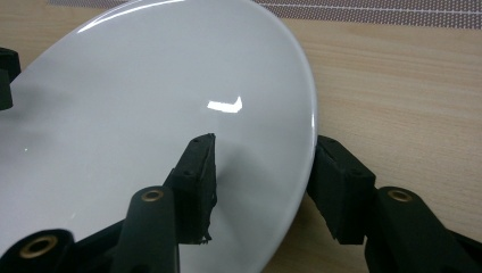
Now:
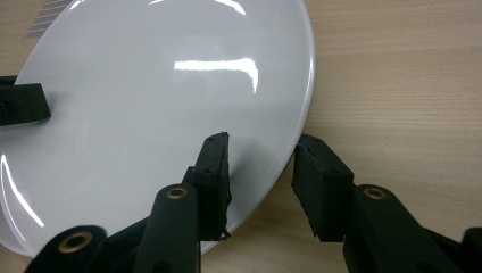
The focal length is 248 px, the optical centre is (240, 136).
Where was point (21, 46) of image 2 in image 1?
[41, 11]
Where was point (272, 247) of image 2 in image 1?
out of view
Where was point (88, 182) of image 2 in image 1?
hidden
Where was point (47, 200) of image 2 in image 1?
hidden
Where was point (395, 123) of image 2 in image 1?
out of view
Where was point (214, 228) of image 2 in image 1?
on the gripper
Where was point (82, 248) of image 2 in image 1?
on the gripper
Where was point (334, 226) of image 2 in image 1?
on the gripper
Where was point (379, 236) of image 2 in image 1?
on the gripper
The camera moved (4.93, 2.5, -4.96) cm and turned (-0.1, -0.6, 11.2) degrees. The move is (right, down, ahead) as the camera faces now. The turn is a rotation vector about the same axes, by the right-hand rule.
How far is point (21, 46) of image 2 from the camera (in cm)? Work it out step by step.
Match in image 1: (41, 11)
Lens distortion: small
Corrected for the turn = (41, 11) rotated by (0.1, 0.6, -11.2) degrees = (25, 52)
Parallax in y = 52 − 46 = 6 px, too small to triangulate
Depth ≈ 31.8 cm
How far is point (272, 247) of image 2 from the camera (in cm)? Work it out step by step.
Match in image 1: out of view, so can't triangulate
Depth ≈ 13.1 cm
